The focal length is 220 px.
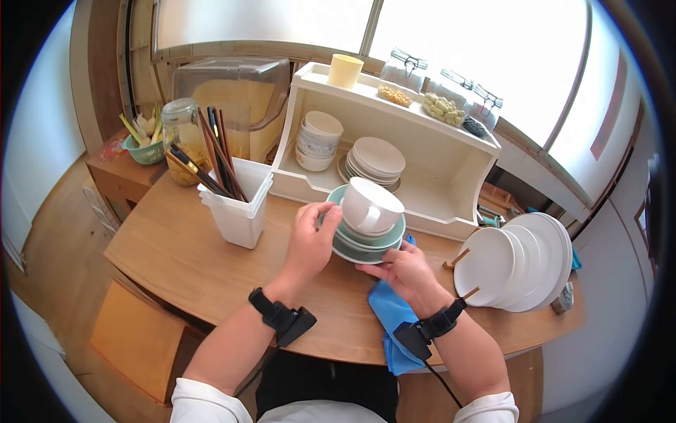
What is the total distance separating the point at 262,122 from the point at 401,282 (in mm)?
463

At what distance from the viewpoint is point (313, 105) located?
24.04 inches

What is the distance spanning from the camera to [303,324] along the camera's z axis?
291 millimetres

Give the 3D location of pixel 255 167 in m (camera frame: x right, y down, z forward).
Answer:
(-0.133, -0.073, 0.359)

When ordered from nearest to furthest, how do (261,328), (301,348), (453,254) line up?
(261,328)
(301,348)
(453,254)

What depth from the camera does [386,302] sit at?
14.37 inches

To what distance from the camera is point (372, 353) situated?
320 mm

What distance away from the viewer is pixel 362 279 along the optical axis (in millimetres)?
416

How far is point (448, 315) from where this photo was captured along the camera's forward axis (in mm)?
246

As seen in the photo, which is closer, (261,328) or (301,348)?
(261,328)

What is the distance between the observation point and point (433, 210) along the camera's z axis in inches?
22.55

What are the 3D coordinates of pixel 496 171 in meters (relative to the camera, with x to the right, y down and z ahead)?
(0.802, -0.185, 0.822)

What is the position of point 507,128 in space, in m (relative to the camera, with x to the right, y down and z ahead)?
(0.634, -0.293, 0.550)

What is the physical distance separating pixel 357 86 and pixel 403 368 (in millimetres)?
620

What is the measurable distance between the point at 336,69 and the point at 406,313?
52.6 centimetres

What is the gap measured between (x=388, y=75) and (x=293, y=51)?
1.038 ft

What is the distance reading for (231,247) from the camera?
1.323 feet

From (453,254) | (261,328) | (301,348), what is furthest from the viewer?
(453,254)

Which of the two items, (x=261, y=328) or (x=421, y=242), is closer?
(x=261, y=328)

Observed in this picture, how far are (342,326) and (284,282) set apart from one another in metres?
0.16

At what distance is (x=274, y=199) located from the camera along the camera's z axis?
20.67 inches

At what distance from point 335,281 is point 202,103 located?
1.931 ft
